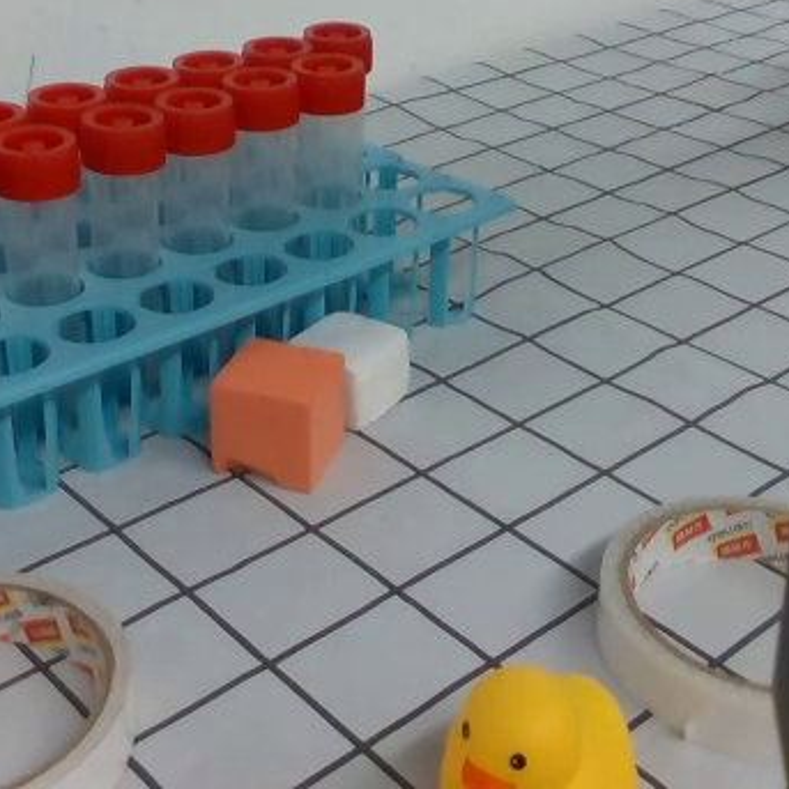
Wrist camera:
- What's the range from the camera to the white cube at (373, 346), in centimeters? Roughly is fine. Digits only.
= 51
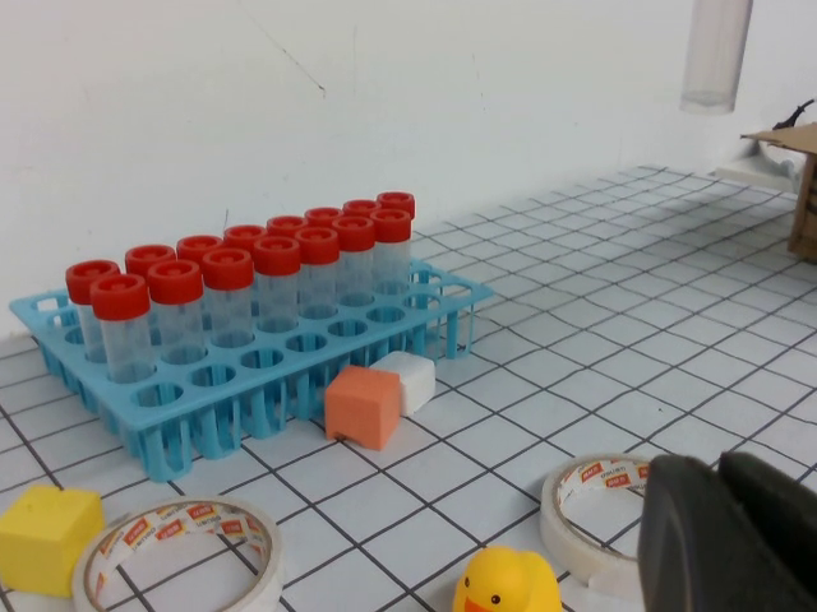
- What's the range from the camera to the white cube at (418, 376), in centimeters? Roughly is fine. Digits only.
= 51
